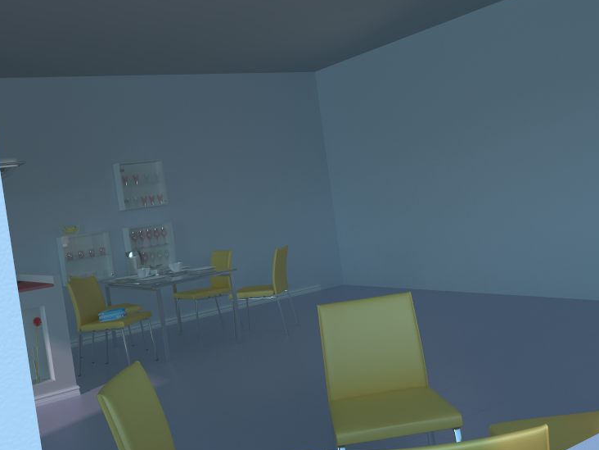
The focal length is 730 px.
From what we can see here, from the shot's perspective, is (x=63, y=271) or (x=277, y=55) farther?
(x=277, y=55)

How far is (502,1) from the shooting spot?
6.10 meters

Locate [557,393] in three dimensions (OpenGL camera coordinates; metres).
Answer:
(1.23, -0.80, -3.46)

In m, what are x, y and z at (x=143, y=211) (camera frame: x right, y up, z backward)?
(-1.54, 0.14, -7.18)

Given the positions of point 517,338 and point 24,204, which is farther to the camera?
point 24,204

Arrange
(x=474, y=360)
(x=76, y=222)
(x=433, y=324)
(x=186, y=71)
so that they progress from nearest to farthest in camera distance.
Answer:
(x=474, y=360), (x=433, y=324), (x=76, y=222), (x=186, y=71)

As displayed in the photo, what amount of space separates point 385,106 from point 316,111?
1223mm

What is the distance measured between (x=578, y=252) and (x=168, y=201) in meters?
3.82

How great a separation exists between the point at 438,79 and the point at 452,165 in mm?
824

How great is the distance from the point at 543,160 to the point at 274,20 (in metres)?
2.42

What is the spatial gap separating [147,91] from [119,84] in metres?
0.29

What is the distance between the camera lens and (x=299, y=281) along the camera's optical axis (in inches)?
322

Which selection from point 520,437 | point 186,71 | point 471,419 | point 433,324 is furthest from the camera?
point 186,71

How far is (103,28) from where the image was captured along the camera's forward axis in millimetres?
5295

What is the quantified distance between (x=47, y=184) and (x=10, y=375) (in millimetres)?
6658

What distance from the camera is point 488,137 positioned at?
625 cm

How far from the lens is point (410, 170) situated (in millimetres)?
7201

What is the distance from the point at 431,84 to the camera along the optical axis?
6813 mm

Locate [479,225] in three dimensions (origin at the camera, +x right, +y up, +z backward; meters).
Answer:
(1.61, 0.00, -6.49)

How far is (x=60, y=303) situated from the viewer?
476cm

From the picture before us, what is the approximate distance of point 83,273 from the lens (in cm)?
667

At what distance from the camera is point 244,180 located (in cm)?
783

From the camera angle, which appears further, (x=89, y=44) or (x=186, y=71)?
(x=186, y=71)
